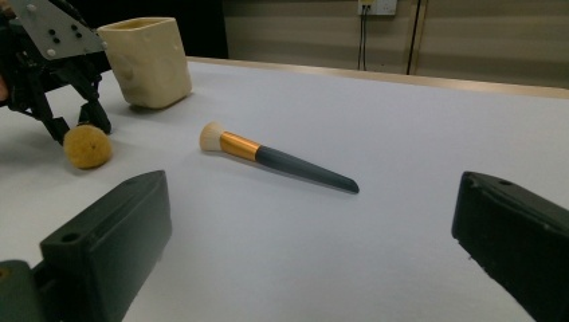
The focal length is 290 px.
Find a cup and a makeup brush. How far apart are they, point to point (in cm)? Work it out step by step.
Cup: at (145, 47), depth ~ 36.2 cm
Makeup brush: at (218, 140), depth ~ 29.6 cm
Gap in the image plane ~ 16.1 cm
Depth gap = 36.2 - 29.6 = 6.6 cm
Distance = sqrt(gap in the image plane**2 + depth gap**2) = sqrt(16.1**2 + 6.6**2) = 17.4 cm
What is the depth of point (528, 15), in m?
1.14
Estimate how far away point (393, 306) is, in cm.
16.0
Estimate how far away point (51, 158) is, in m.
0.32
